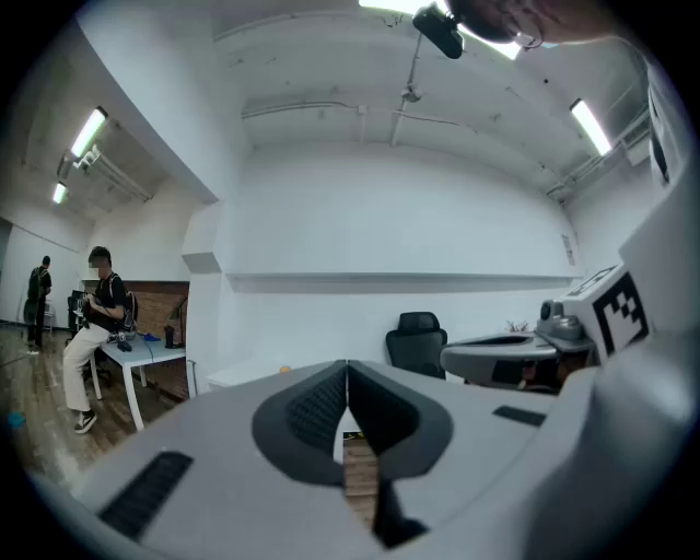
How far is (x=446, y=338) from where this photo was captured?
1.23 metres

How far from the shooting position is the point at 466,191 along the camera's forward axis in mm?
1539

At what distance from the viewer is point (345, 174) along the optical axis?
1.50 meters

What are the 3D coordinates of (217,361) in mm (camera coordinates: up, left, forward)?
(-681, 1102, 1067)

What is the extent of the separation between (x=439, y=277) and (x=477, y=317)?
58.7 cm

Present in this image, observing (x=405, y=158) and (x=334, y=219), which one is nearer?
(x=334, y=219)

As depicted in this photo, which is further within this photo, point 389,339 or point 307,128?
point 307,128

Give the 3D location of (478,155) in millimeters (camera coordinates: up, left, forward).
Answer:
(1692, -1751, 1587)

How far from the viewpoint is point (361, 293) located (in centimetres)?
141.0

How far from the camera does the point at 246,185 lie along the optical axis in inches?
57.43

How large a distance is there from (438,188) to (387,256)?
1.03 metres

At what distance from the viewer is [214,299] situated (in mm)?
1181

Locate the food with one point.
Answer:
[284,369]

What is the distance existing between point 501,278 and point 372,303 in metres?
1.51

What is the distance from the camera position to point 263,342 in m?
1.30

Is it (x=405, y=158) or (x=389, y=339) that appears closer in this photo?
(x=389, y=339)

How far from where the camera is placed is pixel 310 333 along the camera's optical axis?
133.1 centimetres

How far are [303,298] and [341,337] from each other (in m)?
0.47
